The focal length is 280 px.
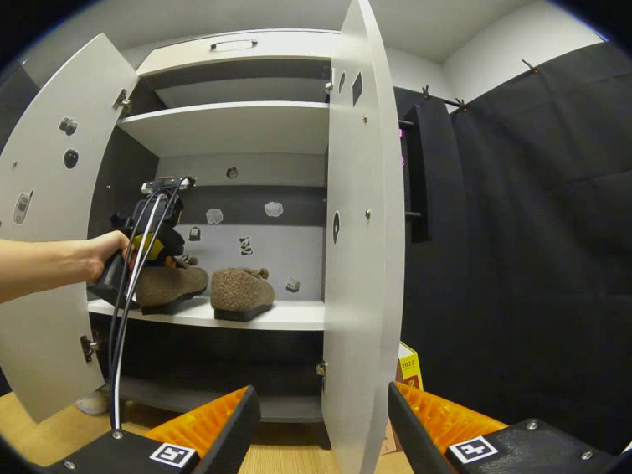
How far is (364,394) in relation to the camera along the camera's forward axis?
173 mm

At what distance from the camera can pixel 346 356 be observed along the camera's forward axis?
0.24 meters

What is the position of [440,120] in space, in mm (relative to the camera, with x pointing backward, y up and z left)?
(-959, 580, -524)

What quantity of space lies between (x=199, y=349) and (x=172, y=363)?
0.10m

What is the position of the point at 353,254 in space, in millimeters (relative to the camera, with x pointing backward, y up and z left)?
(-247, -18, -35)

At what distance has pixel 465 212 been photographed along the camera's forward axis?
0.89 m

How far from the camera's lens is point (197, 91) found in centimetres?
58.8

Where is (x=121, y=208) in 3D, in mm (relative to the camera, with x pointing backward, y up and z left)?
(-526, 93, 471)

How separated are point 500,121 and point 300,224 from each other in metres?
0.93

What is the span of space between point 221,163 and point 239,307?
521 millimetres

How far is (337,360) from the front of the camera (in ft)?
0.93

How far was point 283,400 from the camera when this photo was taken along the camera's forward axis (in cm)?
41.9

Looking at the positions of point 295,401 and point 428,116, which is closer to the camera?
point 295,401

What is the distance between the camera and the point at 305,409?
1.281ft

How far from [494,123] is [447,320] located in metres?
0.91

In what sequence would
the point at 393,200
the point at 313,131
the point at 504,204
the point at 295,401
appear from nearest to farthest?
the point at 393,200 → the point at 295,401 → the point at 313,131 → the point at 504,204

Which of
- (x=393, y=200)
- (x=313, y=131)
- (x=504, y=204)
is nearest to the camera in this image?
(x=393, y=200)

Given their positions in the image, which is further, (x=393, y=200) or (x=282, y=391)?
(x=282, y=391)

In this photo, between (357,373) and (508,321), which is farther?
(508,321)

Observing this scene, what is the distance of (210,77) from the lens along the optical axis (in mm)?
528

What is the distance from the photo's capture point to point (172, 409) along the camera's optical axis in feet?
1.10

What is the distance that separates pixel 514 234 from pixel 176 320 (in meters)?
1.00

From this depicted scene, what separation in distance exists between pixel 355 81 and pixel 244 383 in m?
0.63
